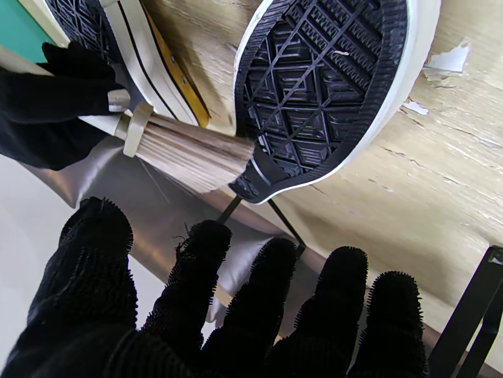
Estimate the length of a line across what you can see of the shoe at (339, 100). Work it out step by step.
Real size ~ 9.1 cm
Opposite edges: (234, 97), (401, 103)
Size in pixels = sqrt((401 - 234)**2 + (103 - 97)**2) = 167 px
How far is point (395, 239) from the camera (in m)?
0.303
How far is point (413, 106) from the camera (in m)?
0.164
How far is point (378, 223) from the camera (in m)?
0.300
